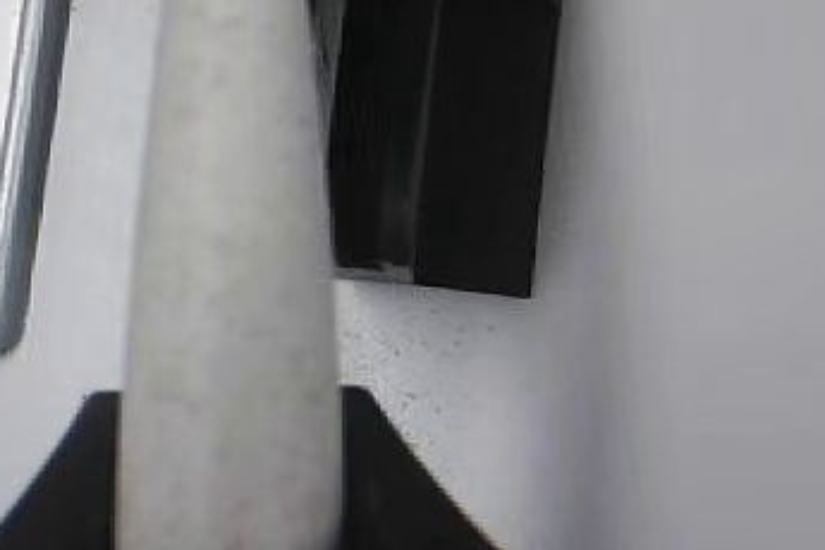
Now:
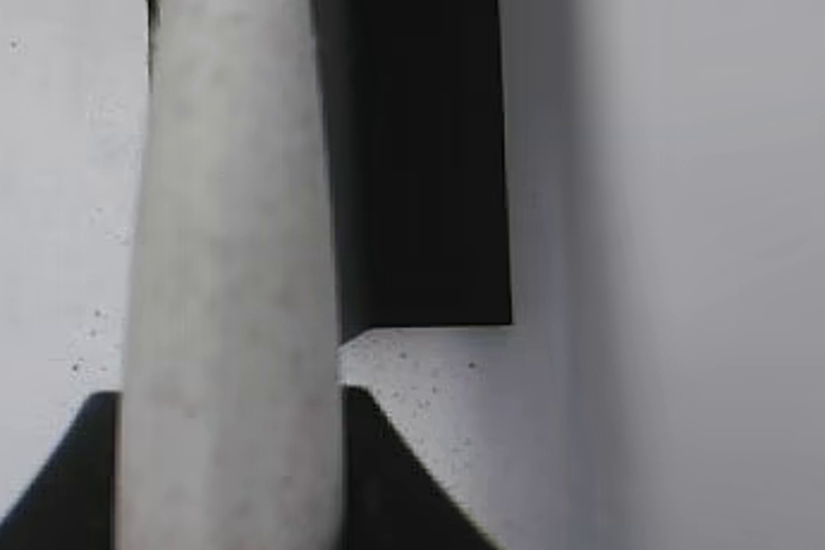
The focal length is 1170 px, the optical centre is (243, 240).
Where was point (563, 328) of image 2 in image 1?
[571, 307]
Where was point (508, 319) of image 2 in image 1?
[527, 293]
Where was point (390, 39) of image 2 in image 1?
[464, 48]
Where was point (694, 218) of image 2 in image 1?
[693, 231]
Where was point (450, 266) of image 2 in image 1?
[486, 242]
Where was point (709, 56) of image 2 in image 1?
[724, 99]
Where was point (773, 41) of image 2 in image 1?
[779, 95]
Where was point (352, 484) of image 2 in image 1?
on the gripper
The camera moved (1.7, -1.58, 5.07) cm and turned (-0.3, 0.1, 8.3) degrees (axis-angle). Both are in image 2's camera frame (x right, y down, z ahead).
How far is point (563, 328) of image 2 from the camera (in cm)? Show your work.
Match in image 1: (571, 307)
Lens distortion: small
Corrected for the turn = (571, 307) rotated by (0.3, -0.1, -8.3) degrees = (575, 253)
Shift in y = 253 - 328 = -75 px
Pixels from centre = 253 - 240 = 13 px
Depth = (focal length * move down - pixels from centre * move ahead) / shift = (1170 * (-1.58) - 13 * 5.07) / (-75) = (-1848.6 - 65.91) / (-75) = -1914.51 / (-75) = 25.5 cm
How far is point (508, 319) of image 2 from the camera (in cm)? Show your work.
Match in image 1: (527, 293)
Lens distortion: small
Corrected for the turn = (527, 293) rotated by (0.3, -0.1, -8.3) degrees = (529, 245)
Shift in y = 245 - 319 = -74 px
Pixels from centre = 245 - 240 = 5 px
Depth = (focal length * move down - pixels from centre * move ahead) / shift = (1170 * (-1.58) - 5 * 5.07) / (-74) = (-1848.6 - 25.35) / (-74) = -1873.95 / (-74) = 25.3 cm
